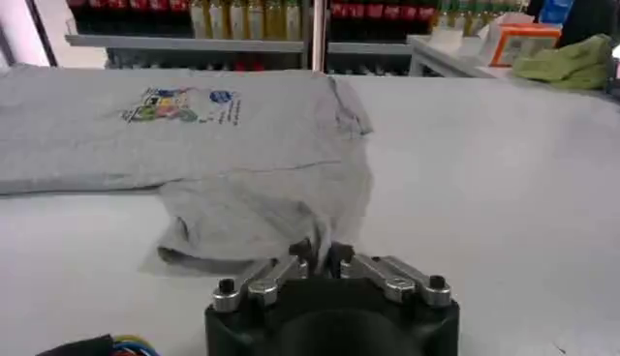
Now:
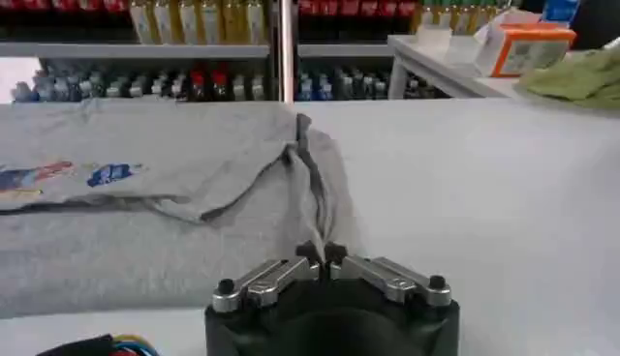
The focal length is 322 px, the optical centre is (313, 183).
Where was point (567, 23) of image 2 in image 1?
[559, 24]
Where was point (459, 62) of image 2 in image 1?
[466, 55]
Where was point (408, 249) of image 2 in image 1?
[407, 144]
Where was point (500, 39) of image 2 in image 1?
[497, 35]
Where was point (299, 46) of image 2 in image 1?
[329, 44]
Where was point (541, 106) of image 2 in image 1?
[523, 85]
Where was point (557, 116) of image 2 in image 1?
[534, 91]
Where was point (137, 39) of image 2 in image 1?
[193, 34]
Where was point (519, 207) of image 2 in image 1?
[484, 132]
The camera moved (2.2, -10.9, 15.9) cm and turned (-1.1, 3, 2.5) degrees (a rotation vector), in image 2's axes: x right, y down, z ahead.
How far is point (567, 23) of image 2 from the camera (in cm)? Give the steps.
Match in image 1: (559, 24)
Lens distortion: small
Corrected for the turn = (559, 24) rotated by (1.1, -3, -2.5) degrees = (529, 12)
Shift in x = 529 - 567 = -38 px
Pixels from centre = 529 - 313 = 216 px
Depth = (focal length * move right - pixels from centre * move ahead) / shift = (322 * 2.2 - 216 * 15.9) / (-38) = (708.4 - 3434.4) / (-38) = -2726 / (-38) = 71.7 cm
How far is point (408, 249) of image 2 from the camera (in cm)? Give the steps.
Match in image 1: (407, 144)
Lens distortion: small
Corrected for the turn = (407, 144) rotated by (1.1, -3, -2.5) degrees = (387, 135)
Shift in y = 135 - 249 = -114 px
Pixels from centre = 135 - 183 = -48 px
Depth = (focal length * move down - pixels from centre * move ahead) / shift = (322 * (-10.9) - (-48) * 15.9) / (-114) = (-3509.8 - (-763.2)) / (-114) = -2746.6 / (-114) = 24.1 cm
